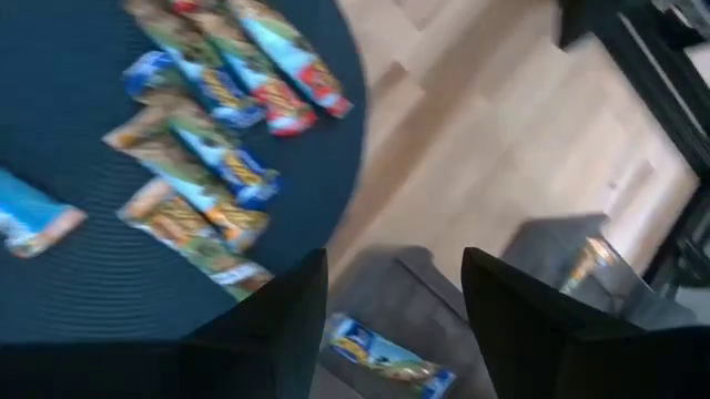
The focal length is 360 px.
The blue-wrapped bar seen at (x=387, y=357) and point (x=612, y=216): how much farther off is the second one? approx. 0.121m
Who's farther from the camera here, point (x=402, y=202) or point (x=611, y=63)? point (x=611, y=63)
Estimate how far from the lens point (x=403, y=195) is. approx. 0.353m
